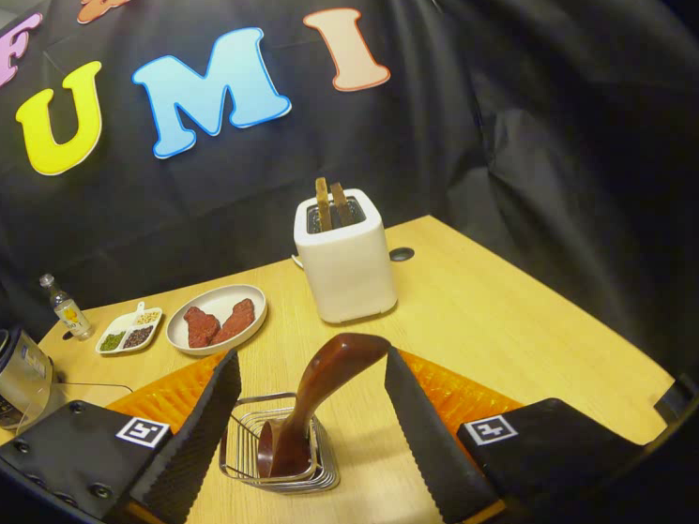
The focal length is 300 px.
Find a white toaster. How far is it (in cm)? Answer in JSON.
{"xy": [345, 256], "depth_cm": 37.5}
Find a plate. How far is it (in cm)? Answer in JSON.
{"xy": [220, 300], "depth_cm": 58.1}
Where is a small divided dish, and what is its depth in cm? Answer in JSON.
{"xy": [129, 333], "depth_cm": 53.2}
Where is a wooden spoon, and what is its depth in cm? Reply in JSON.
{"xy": [310, 396], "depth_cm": 13.3}
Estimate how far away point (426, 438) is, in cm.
7.1
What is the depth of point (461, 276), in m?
0.445
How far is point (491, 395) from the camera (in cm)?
8.2
